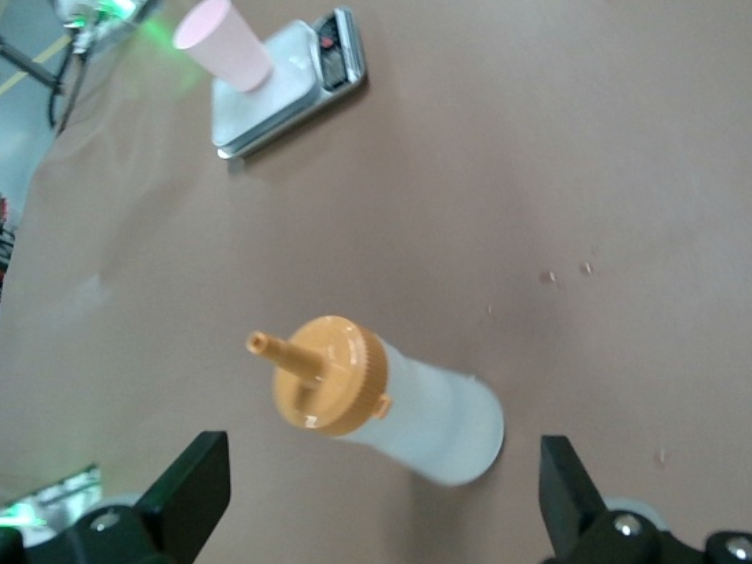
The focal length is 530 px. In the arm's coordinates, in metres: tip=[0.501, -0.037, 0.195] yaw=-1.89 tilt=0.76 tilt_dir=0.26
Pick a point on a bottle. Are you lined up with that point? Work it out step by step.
Bottle: pixel (343, 386)
Spot straight below the gripper: (557, 487)
Offset right in the image: about -0.044 m
Offset up in the image: about 0.032 m
Image right, in the arm's axes = (cos(yaw), sin(yaw)) = (cos(-1.89), sin(-1.89)) = (-0.314, -0.949)
Image up, in the arm's axes = (-sin(yaw), cos(yaw)) = (0.949, -0.314)
Move = offset right * image right + offset up * image up = -0.044 * (-0.314, -0.949) + 0.032 * (0.949, -0.314) = (0.044, 0.032) m
Target = tip + move = (0.501, -0.037) + (0.044, 0.032) = (0.545, -0.005) m
Length of the move = sqrt(0.044^2 + 0.032^2) = 0.054 m
Lined up (within 0.02 m)? 0.054 >= 0.02, so no
